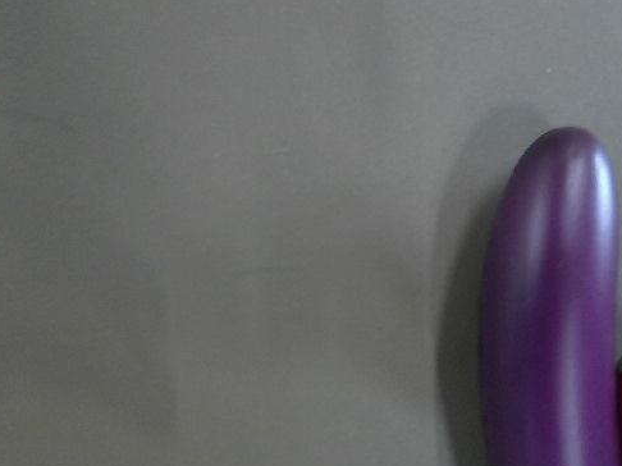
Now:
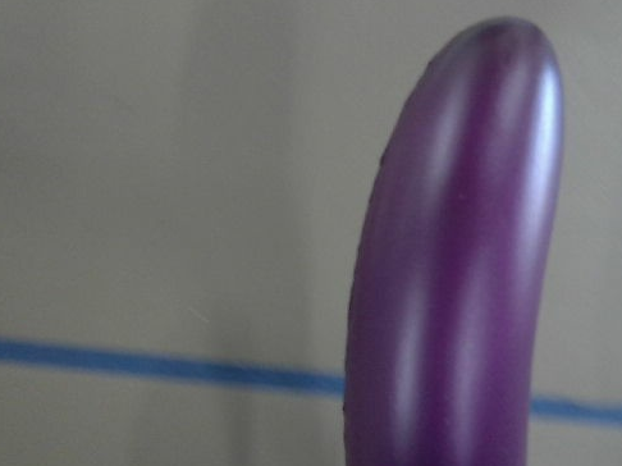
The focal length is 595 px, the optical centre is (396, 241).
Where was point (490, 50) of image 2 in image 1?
moved
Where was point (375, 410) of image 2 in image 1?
moved
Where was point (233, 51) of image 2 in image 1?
out of view
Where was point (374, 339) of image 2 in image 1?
moved
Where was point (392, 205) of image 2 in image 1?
moved
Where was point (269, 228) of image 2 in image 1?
out of view
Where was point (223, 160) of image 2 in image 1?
out of view
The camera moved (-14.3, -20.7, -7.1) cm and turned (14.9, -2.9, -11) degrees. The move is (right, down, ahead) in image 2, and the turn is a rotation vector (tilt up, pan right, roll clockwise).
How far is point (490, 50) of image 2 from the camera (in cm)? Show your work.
Match in image 1: it moved, so can't triangulate
Estimated depth ≈ 13.9 cm
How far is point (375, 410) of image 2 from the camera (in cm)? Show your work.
Match in image 1: it moved, so can't triangulate
Estimated depth ≈ 12.3 cm
